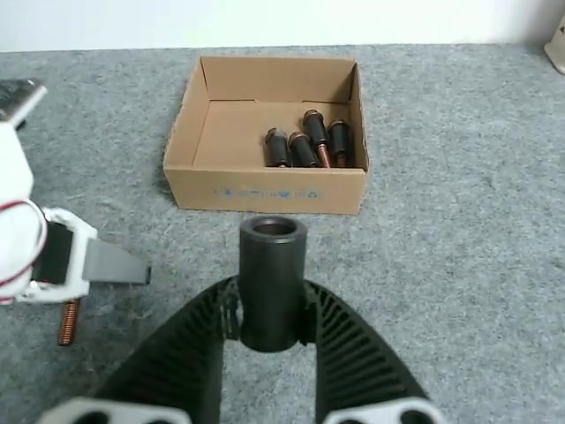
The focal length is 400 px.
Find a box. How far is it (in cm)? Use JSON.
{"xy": [265, 193], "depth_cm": 31.2}
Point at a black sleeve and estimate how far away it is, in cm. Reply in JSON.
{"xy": [272, 274], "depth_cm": 9.8}
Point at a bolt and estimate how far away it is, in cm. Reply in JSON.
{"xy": [66, 322], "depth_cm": 26.7}
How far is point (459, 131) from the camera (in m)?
0.390
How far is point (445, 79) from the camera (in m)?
0.441
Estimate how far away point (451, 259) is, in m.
0.303
